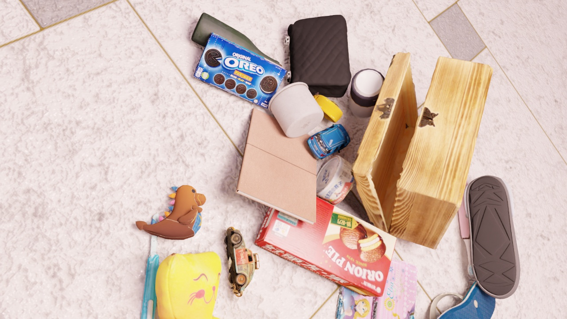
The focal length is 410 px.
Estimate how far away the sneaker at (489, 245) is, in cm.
89.4
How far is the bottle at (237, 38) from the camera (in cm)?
75.9
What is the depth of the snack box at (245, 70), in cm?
73.7
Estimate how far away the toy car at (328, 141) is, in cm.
78.6
